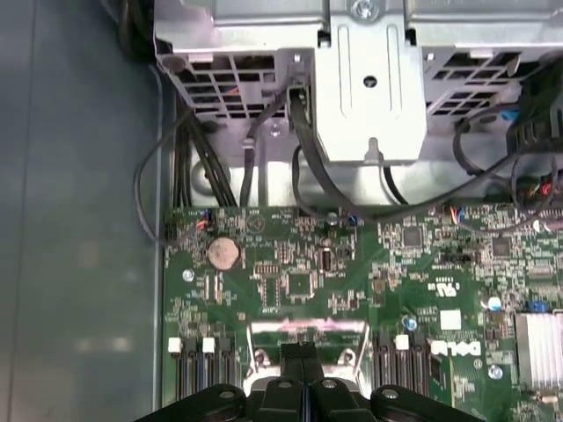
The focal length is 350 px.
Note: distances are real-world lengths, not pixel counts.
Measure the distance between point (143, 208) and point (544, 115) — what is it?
8.36 inches

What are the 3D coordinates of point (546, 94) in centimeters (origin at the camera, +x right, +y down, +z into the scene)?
(12.9, -5.8, 16.7)

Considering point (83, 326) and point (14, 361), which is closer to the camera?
point (14, 361)

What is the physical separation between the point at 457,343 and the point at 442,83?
0.523 ft

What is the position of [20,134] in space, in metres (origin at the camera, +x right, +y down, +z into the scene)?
(-0.084, -0.026, 0.112)

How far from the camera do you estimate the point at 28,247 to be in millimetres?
112

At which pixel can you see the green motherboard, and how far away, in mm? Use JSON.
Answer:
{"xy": [300, 280], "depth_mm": 226}

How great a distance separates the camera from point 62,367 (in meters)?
0.127

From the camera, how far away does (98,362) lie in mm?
152

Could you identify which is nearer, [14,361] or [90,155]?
[14,361]

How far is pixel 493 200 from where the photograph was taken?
0.239 meters

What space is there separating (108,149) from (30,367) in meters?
0.097

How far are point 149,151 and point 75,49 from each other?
69 millimetres

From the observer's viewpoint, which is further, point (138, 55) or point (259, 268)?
point (259, 268)

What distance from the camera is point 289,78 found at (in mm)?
185

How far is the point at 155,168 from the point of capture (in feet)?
0.729

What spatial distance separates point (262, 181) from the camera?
24.8 centimetres

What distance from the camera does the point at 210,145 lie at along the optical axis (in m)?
0.242
